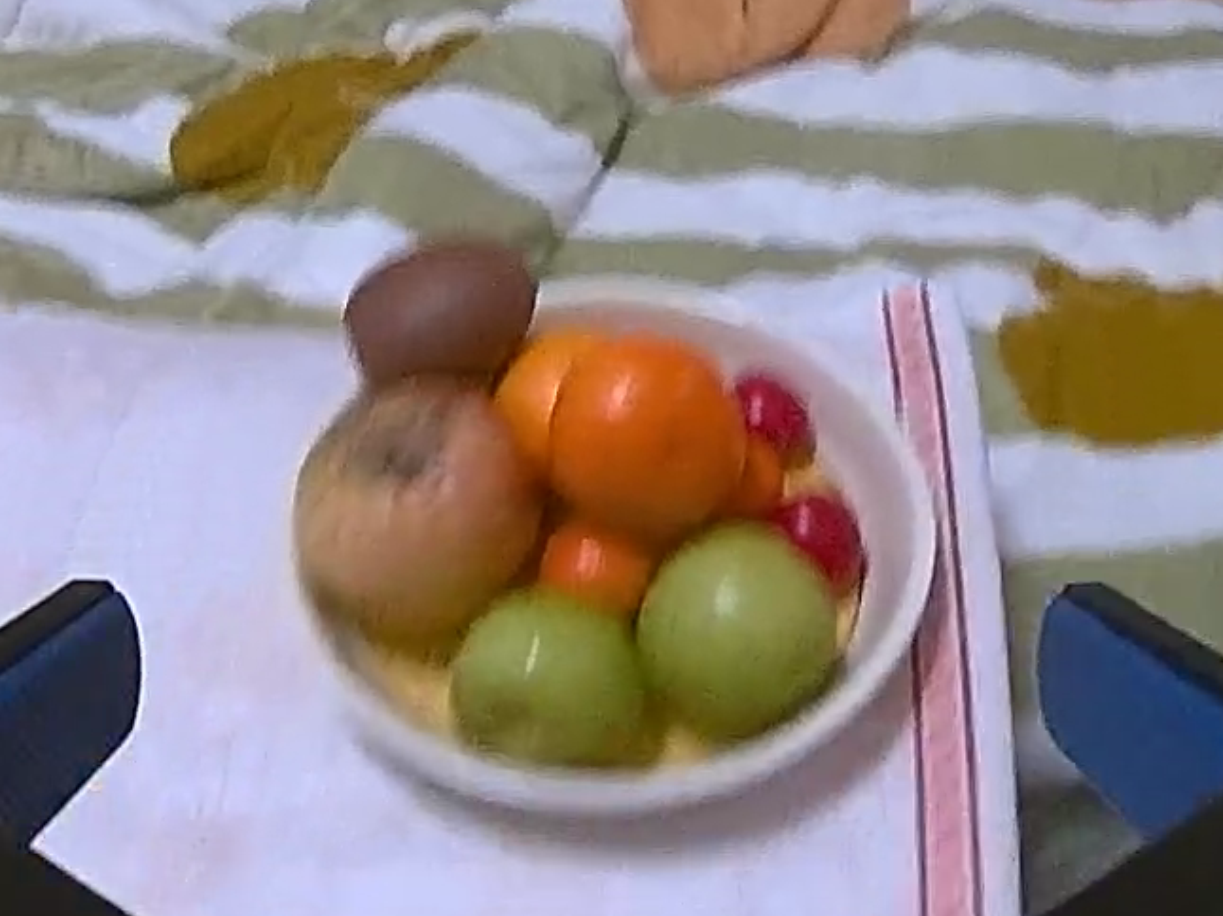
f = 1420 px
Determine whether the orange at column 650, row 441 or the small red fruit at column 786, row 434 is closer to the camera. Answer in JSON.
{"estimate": "orange"}

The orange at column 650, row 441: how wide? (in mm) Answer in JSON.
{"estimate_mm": 58}

